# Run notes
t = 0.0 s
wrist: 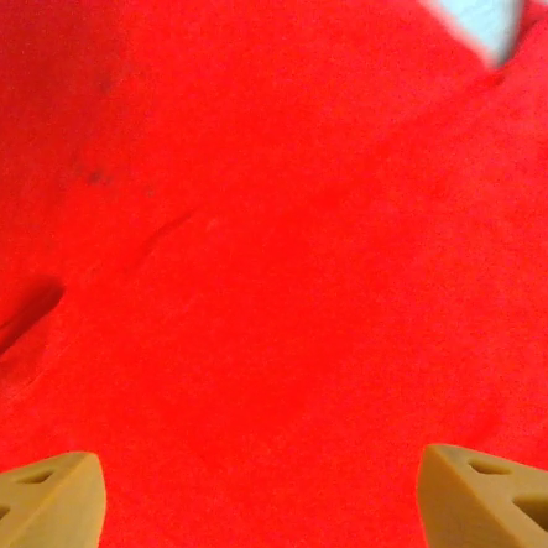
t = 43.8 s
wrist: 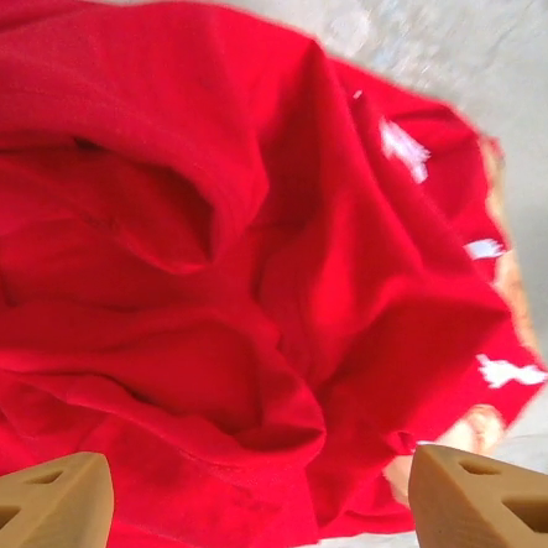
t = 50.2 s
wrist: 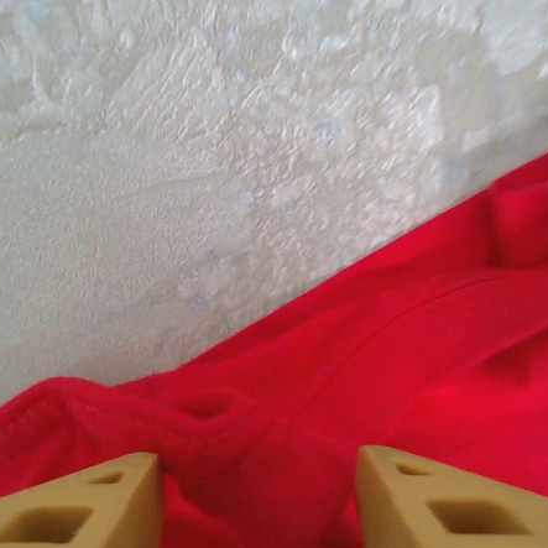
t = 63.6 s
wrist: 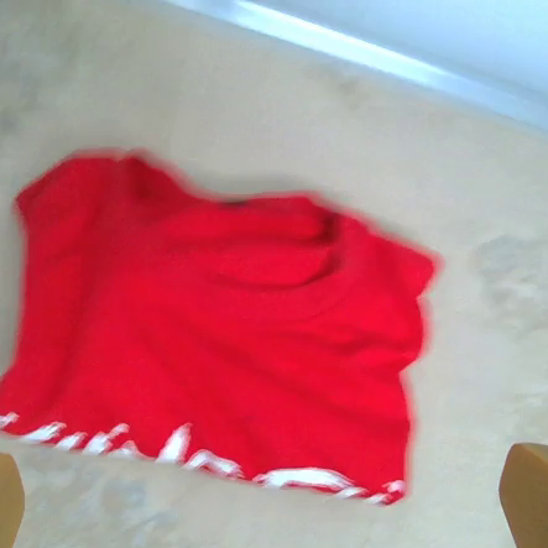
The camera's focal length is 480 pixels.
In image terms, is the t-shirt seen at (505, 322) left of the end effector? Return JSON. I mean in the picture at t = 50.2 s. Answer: {"value": false}
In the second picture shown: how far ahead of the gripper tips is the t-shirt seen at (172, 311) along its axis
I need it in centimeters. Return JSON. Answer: {"value_cm": 7.5}
